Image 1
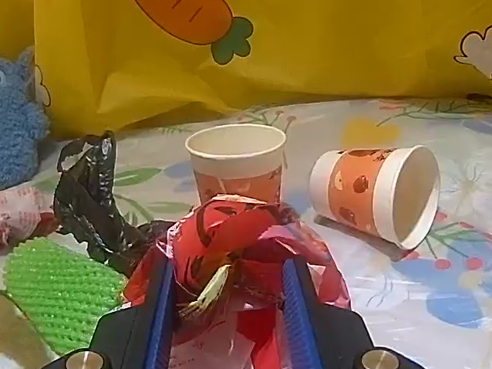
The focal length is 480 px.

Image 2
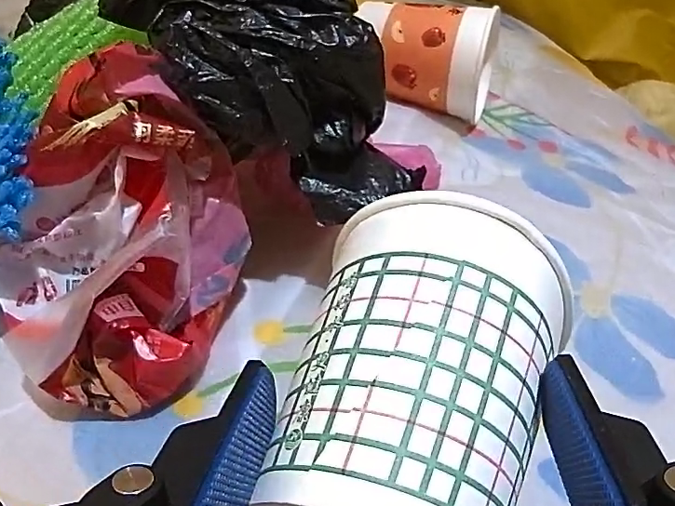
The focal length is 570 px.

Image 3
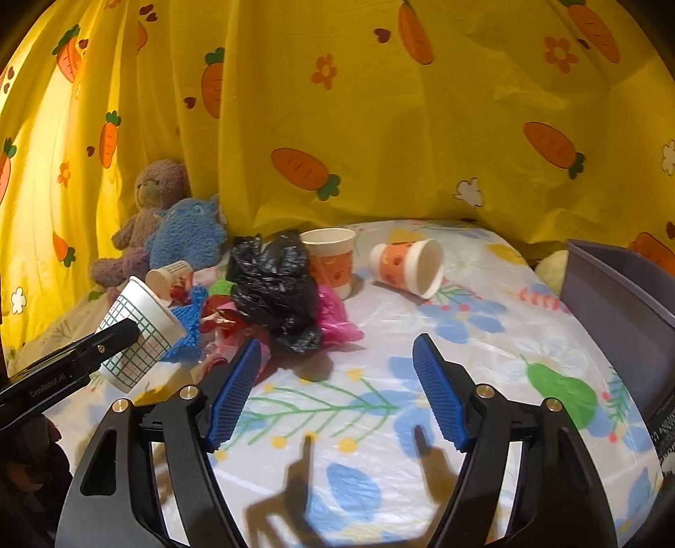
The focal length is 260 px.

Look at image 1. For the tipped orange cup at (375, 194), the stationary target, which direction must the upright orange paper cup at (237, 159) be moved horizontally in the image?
Right
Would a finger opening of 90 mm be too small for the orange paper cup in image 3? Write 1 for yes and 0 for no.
0
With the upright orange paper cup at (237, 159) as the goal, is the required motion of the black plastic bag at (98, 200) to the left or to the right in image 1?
Right
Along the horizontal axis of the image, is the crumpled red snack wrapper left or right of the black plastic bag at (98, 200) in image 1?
Right
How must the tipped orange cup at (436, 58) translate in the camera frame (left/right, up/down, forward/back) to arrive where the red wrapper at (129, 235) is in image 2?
Left by 83 mm, down by 94 mm, back by 169 mm
